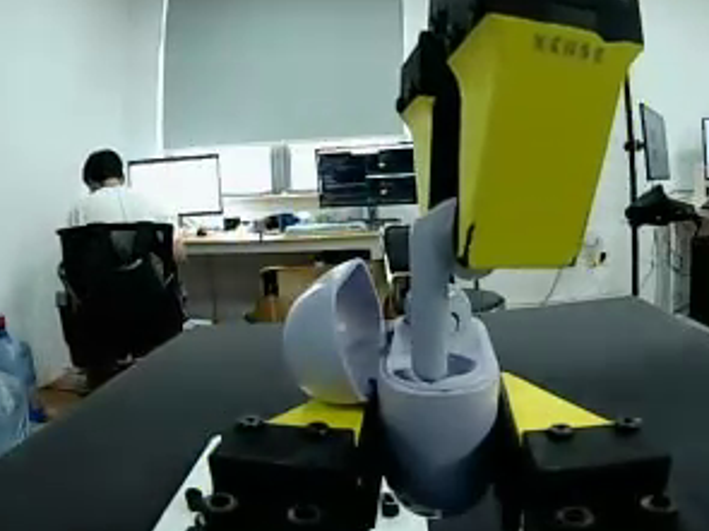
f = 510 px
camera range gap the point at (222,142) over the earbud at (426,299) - 2.88 m
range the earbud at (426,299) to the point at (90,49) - 3.16 m
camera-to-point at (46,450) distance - 0.35 m
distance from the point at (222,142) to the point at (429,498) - 3.09 m
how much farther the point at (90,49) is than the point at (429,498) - 2.43 m
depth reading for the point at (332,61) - 2.82 m
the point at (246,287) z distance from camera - 3.02 m
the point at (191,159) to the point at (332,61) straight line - 1.01 m
